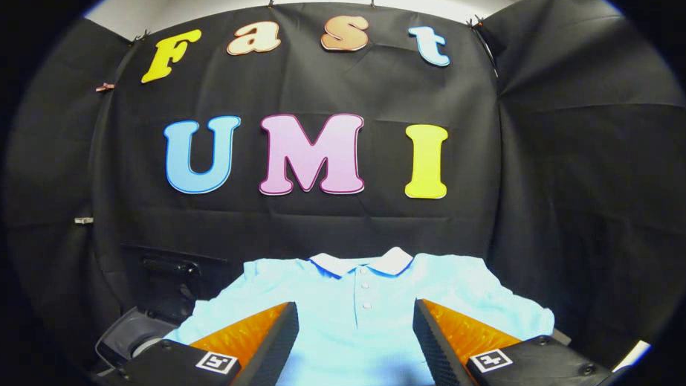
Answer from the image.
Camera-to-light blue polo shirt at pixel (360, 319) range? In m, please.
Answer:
roughly 0.221 meters
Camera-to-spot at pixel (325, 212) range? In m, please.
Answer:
roughly 0.827 meters
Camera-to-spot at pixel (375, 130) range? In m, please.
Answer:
roughly 0.823 meters
